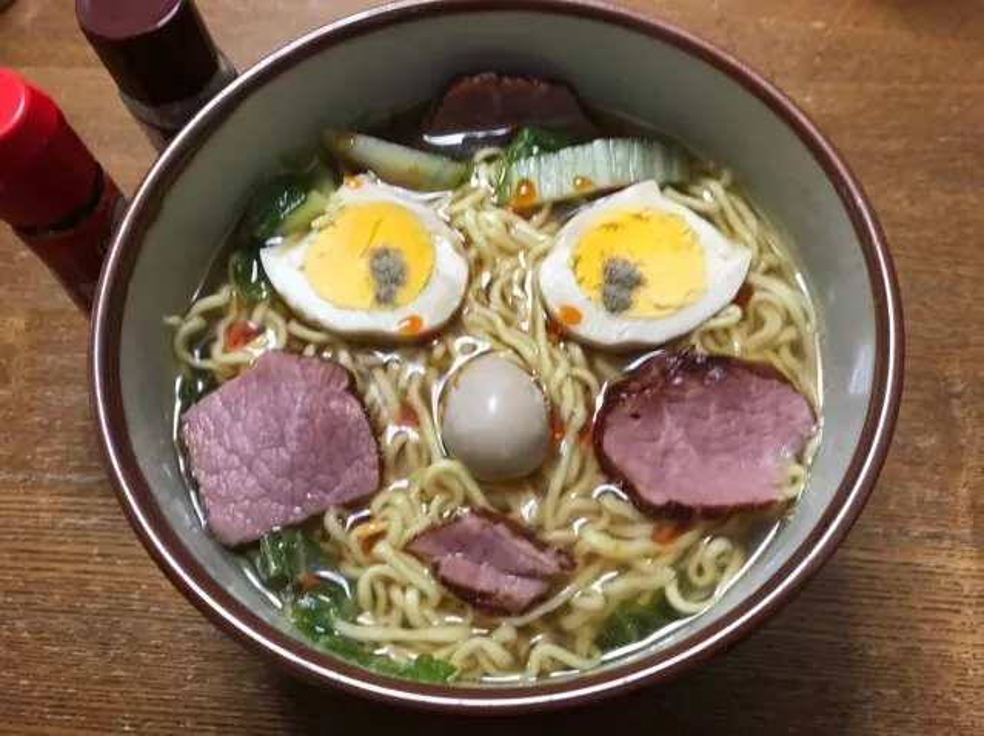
[request] Report the point-to-point distance between the dark meat slice at x=701, y=433 and the halved boiled egg at x=639, y=271. Reply in plain English.
[reply] About 4.6cm apart.
[request] The halved boiled egg at x=639, y=271 — depth? Reply in plain English.
[reply] The halved boiled egg at x=639, y=271 sits about 43.1cm away.
[request] Along the viewing direction, how far away is the dark meat slice at x=701, y=433? Reply in plain English.
[reply] About 41.6cm.
[request] For this image, determine the depth of the noodle soup. Reply in plain English.
[reply] It's roughly 42.9cm from the lens.
